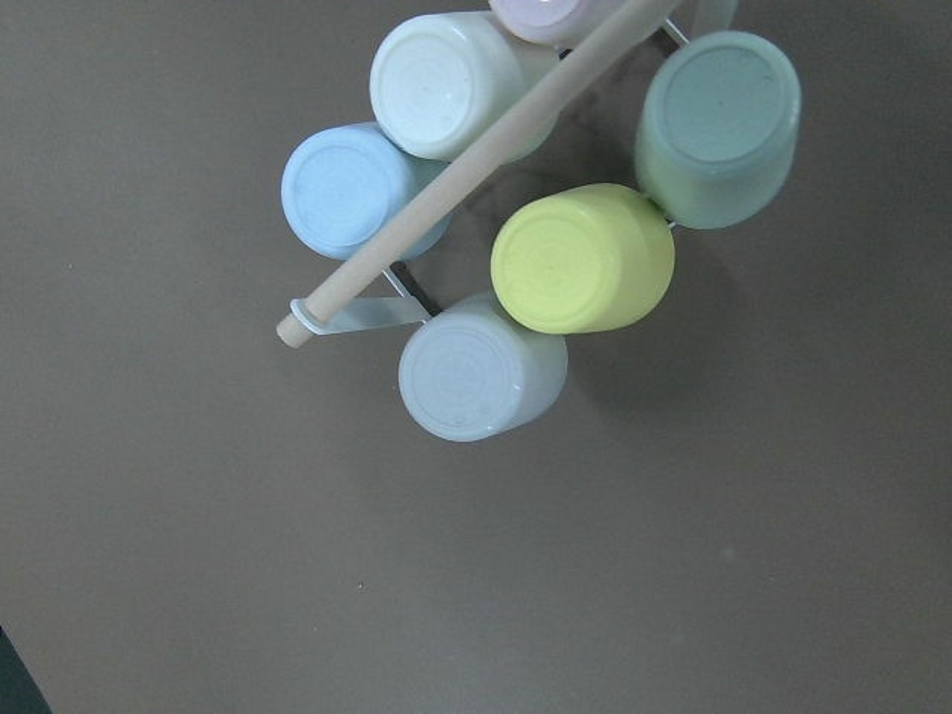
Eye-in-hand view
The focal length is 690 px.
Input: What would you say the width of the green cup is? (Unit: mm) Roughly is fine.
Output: 60 millimeters
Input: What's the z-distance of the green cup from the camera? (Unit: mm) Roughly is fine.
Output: 262 millimeters
